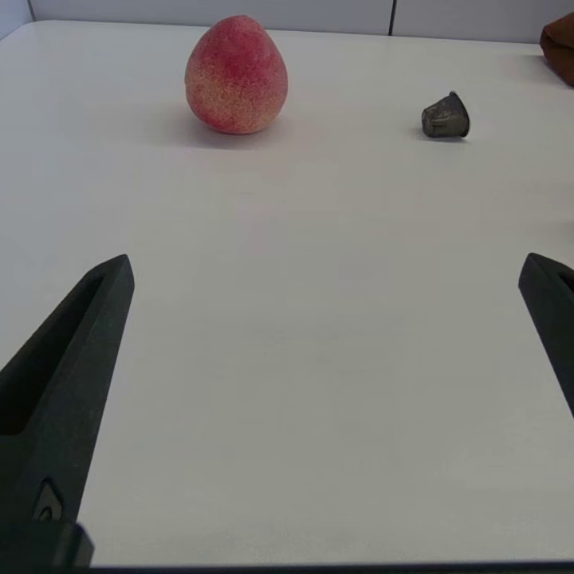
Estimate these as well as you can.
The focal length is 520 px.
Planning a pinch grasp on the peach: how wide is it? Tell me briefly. Probably around 7.2 centimeters.
